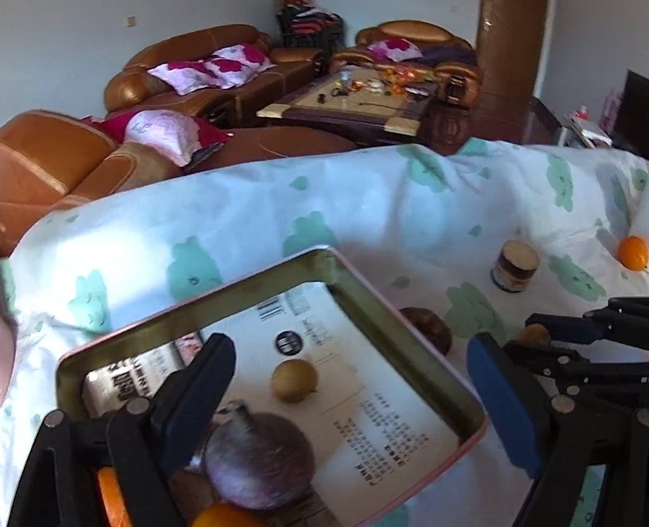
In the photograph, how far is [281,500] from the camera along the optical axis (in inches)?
4.64

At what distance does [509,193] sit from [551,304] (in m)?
0.11

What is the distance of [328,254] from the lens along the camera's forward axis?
21.6 cm

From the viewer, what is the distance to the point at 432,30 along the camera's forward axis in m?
2.91

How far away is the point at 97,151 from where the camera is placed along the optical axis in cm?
82.1

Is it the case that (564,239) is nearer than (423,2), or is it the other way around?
(564,239)

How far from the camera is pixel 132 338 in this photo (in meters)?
0.18

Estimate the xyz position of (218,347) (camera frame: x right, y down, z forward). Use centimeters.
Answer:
(-3.4, 2.7, 10.0)

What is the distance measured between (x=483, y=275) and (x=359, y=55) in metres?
3.38

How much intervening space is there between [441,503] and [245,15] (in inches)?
162.39

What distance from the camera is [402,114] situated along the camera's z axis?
1.45 metres

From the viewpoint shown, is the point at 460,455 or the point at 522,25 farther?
the point at 522,25

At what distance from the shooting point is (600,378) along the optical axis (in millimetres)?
113

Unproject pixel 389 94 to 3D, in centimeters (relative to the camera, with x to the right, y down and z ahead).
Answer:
(36.1, -96.3, 167.3)

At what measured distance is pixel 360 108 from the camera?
1.50 metres

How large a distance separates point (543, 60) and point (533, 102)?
61.4cm

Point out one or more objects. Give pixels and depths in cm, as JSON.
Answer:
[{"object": "tin", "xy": [414, 354], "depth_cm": 17.6}]
